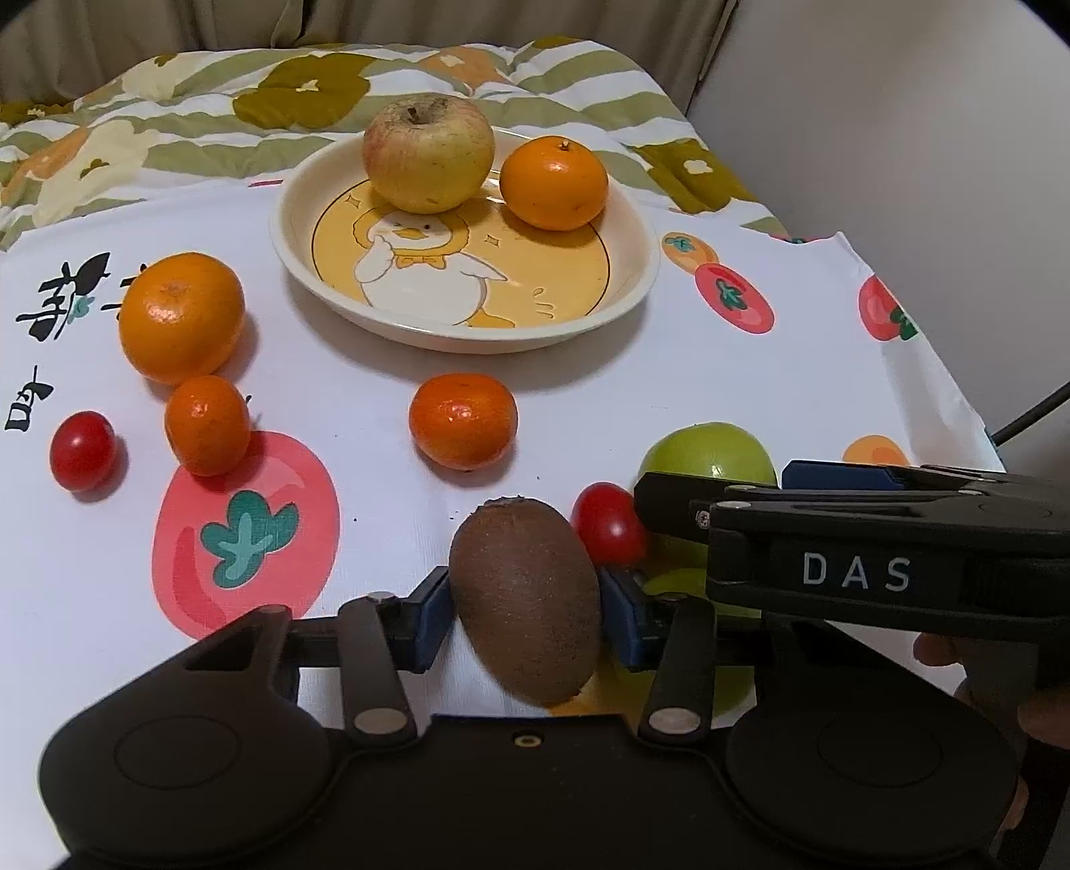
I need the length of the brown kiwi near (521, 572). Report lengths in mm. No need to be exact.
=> 63
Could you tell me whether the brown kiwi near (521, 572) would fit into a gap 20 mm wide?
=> no
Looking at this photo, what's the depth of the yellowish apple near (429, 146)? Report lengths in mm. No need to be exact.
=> 204
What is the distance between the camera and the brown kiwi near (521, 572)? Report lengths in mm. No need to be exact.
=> 135
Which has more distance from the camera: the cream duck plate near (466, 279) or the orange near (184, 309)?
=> cream duck plate
